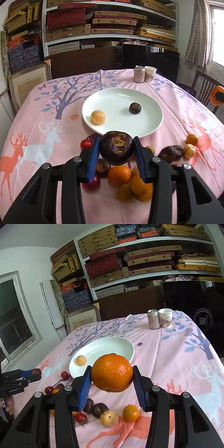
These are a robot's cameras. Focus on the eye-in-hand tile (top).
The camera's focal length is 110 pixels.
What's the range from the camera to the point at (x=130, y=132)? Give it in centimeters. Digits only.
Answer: 28.7
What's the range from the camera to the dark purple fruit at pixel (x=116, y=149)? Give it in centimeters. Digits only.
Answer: 10.1
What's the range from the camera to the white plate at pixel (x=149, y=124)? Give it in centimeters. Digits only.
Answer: 30.7
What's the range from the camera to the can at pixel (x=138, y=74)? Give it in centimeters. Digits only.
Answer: 54.5
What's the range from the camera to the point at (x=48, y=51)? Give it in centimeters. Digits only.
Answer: 95.3
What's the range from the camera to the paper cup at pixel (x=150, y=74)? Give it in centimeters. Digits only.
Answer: 54.9
